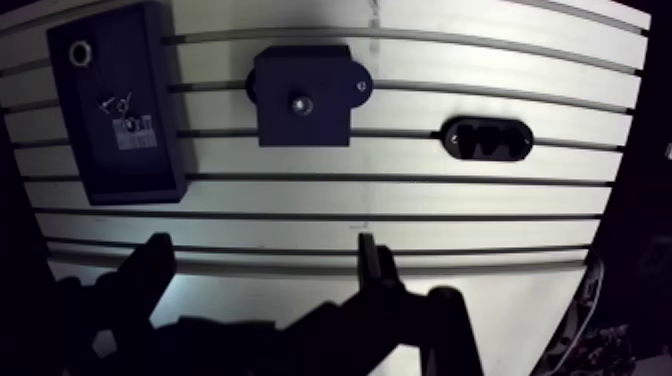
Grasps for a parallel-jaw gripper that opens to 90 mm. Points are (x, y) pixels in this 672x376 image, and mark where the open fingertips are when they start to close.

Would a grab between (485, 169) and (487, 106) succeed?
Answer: Yes

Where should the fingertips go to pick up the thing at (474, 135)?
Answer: [[488, 169], [490, 106]]

